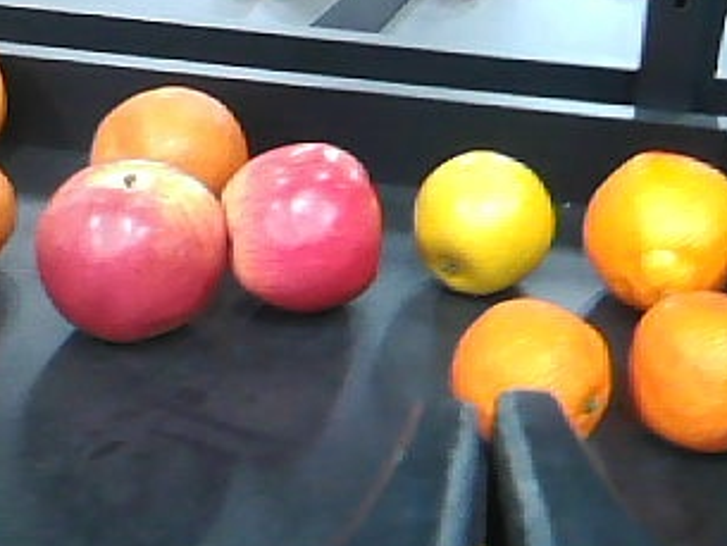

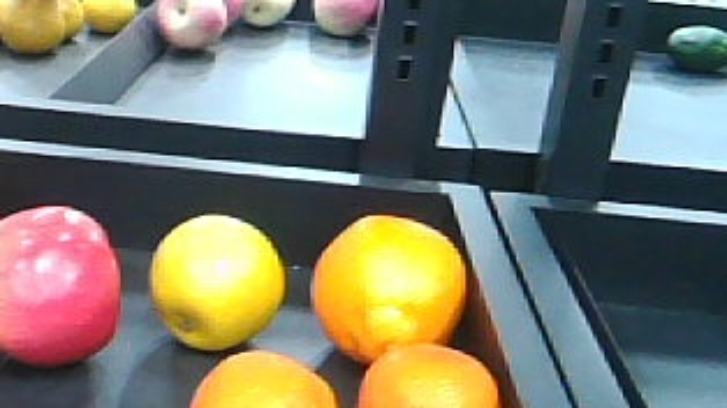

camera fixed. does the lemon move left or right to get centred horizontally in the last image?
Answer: right
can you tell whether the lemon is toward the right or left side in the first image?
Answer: right
